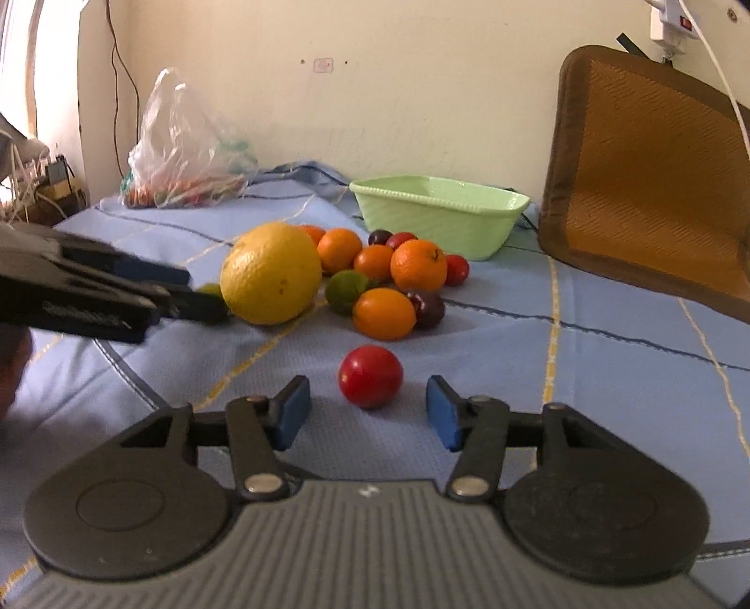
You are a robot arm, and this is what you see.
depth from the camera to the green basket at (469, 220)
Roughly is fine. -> Roughly 0.29 m.
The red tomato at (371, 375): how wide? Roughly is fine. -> Close to 0.03 m.
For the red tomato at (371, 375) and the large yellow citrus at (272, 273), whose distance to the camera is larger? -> The large yellow citrus, I'd say.
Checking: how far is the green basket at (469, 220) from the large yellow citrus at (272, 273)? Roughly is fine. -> My estimate is 0.18 m.
